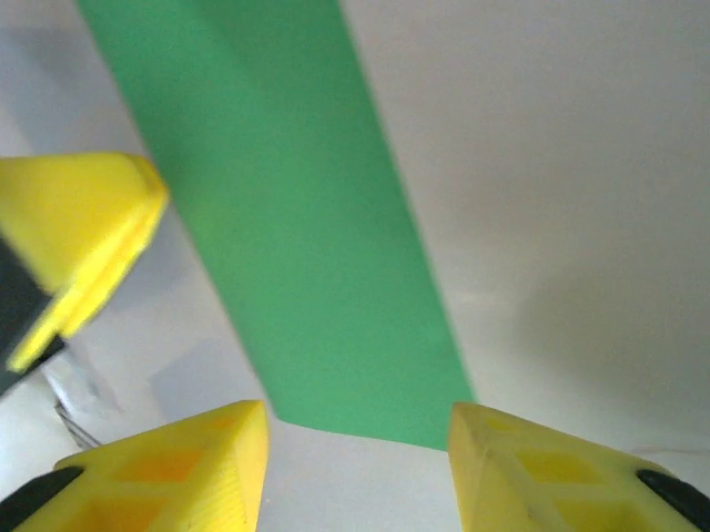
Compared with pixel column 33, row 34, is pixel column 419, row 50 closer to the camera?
Yes.
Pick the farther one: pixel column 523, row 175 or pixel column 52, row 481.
Pixel column 523, row 175.
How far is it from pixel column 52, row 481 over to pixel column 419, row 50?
About 94 millimeters.
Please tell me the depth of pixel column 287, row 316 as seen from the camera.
About 154 millimeters.
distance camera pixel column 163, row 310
About 222 millimeters.
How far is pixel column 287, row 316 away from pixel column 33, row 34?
About 157 millimeters.
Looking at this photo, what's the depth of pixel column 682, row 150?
About 67 millimeters.
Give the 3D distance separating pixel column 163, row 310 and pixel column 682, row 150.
About 218 millimeters.
